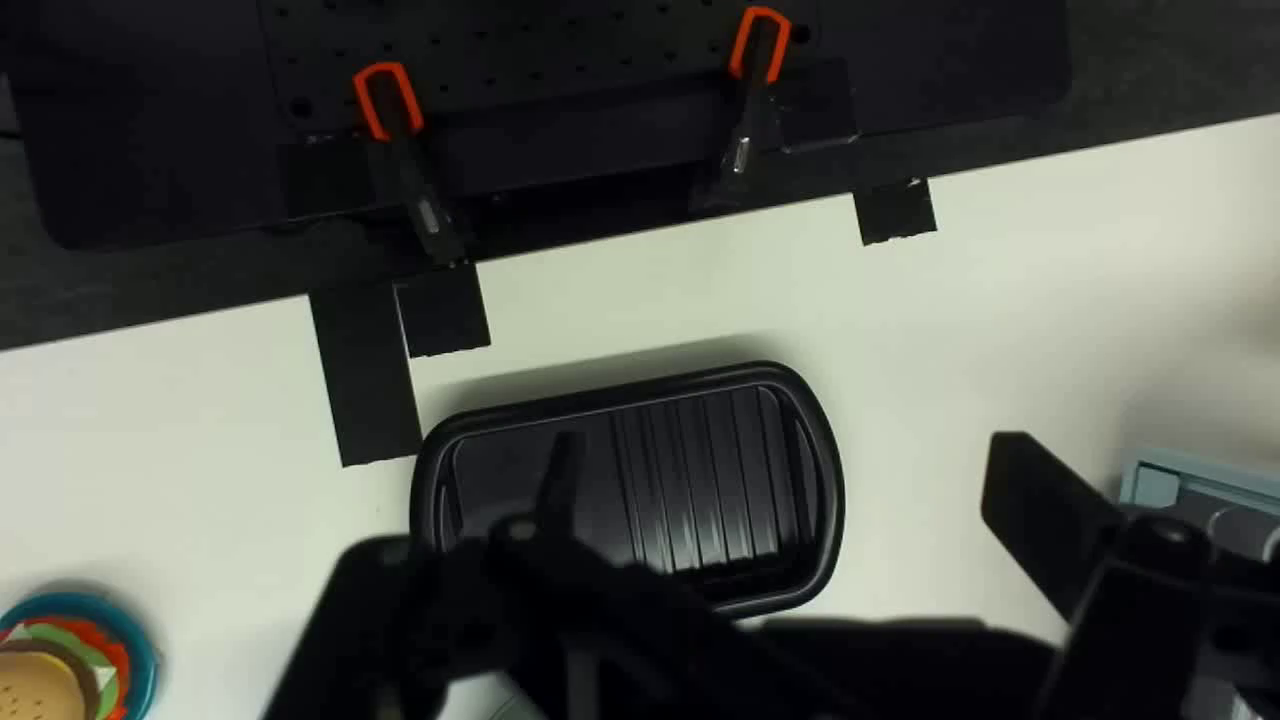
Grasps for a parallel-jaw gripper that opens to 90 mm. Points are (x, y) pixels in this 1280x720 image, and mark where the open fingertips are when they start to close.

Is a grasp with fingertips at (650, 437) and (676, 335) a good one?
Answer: Yes

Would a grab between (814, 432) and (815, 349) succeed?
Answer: No

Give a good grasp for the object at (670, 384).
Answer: [[655, 421], [676, 352]]

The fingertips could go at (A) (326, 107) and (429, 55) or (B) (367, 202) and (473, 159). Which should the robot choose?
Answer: B

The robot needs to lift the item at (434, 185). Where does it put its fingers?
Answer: [[386, 176], [449, 157]]

